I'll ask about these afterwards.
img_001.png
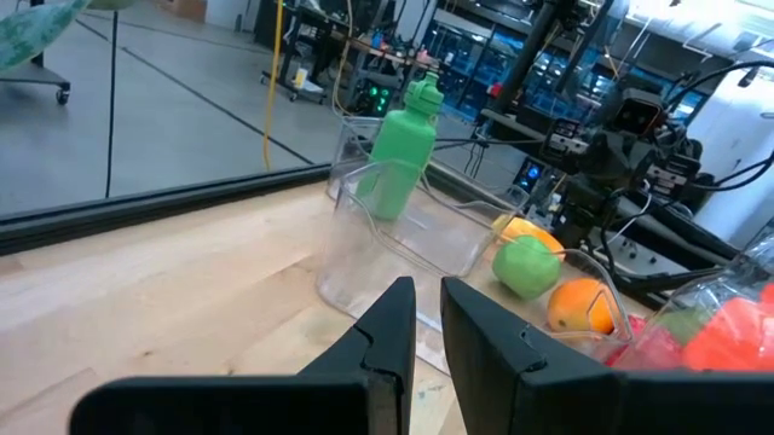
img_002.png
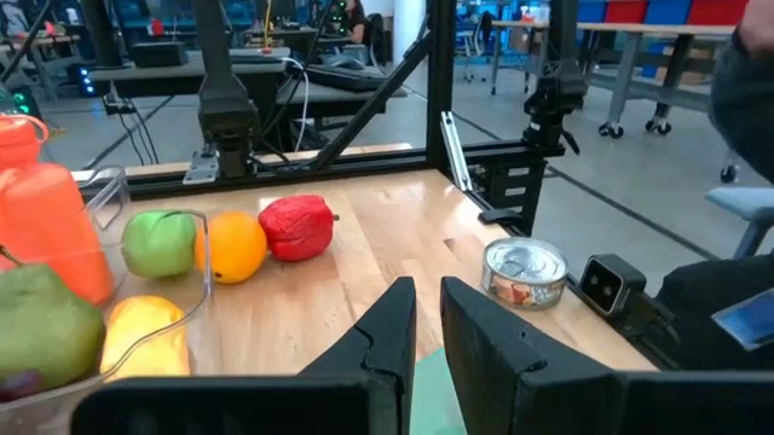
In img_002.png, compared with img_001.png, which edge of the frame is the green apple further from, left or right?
Right.
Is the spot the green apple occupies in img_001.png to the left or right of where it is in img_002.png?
Right.
